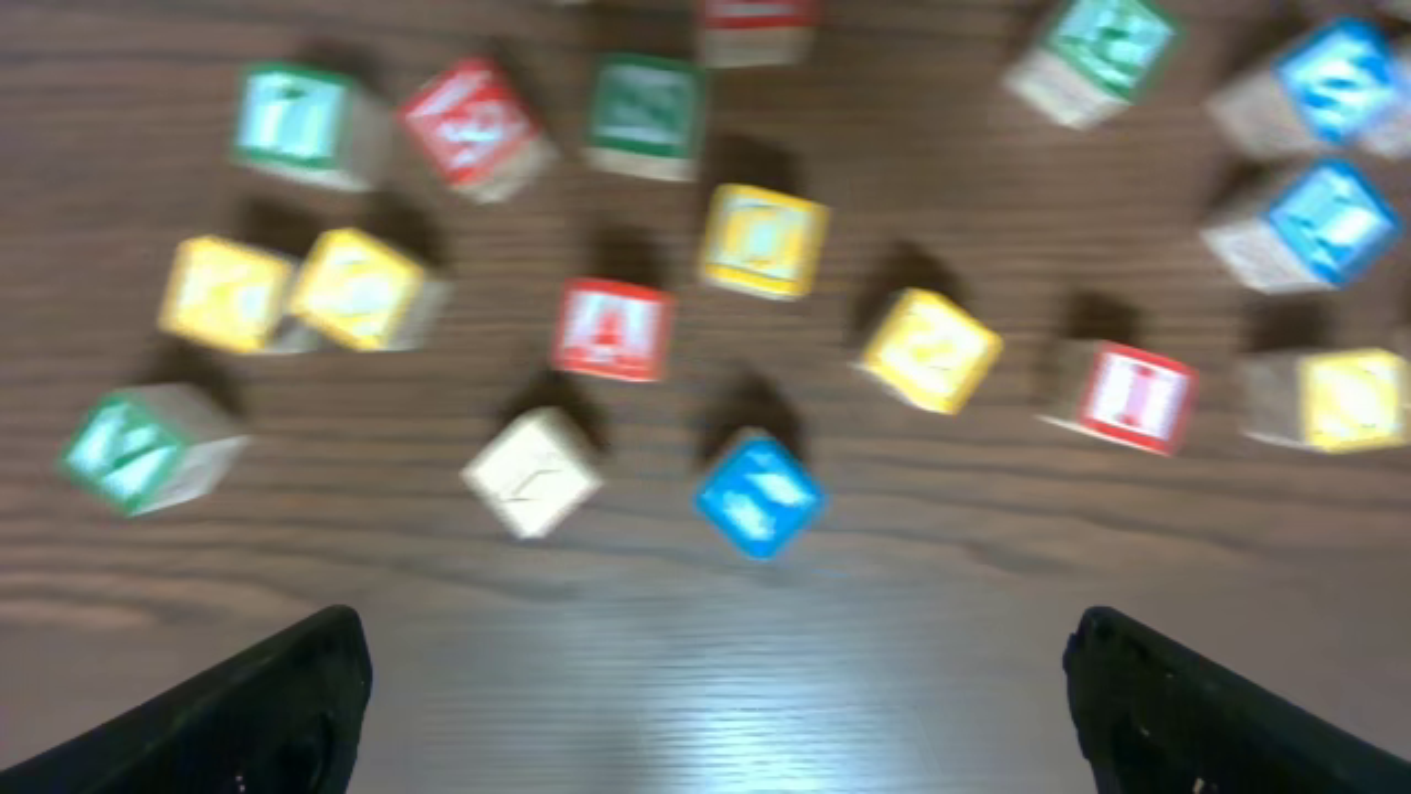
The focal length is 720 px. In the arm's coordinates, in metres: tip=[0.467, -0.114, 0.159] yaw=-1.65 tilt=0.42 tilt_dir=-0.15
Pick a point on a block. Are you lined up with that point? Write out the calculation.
Block: pixel (532, 475)
Spot straight below the gripper: (694, 487)
Error right in the picture ≈ -0.051 m
Error up in the picture ≈ 0.004 m
Picture right, in the arm's axes = (cos(yaw), sin(yaw)) = (cos(-1.65), sin(-1.65)) = (-0.079, -0.997)
Picture up, in the arm's axes = (-sin(yaw), cos(yaw)) = (0.997, -0.079)
Move = error right * picture right + error up * picture up = -0.051 * (-0.079, -0.997) + 0.004 * (0.997, -0.079) = (0.008, 0.051) m
New position = tip + move = (0.467, -0.114) + (0.008, 0.051) = (0.475, -0.063) m
Length of the move = sqrt(0.008^2 + 0.051^2) = 0.052 m
Lined up (within 0.02 m)? 0.052 >= 0.02, so no
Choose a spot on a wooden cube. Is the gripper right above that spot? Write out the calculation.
Wooden cube: pixel (649, 98)
Spot straight below the gripper: (694, 487)
Error right in the picture ≈ -0.015 m
Error up in the picture ≈ 0.120 m
Picture right, in the arm's axes = (cos(yaw), sin(yaw)) = (cos(-1.65), sin(-1.65)) = (-0.079, -0.997)
Picture up, in the arm's axes = (-sin(yaw), cos(yaw)) = (0.997, -0.079)
Move = error right * picture right + error up * picture up = -0.015 * (-0.079, -0.997) + 0.120 * (0.997, -0.079) = (0.121, 0.005) m
New position = tip + move = (0.467, -0.114) + (0.121, 0.005) = (0.588, -0.109) m
Length of the move = sqrt(0.121^2 + 0.005^2) = 0.121 m
Lined up (within 0.02 m)? 0.121 >= 0.02, so no
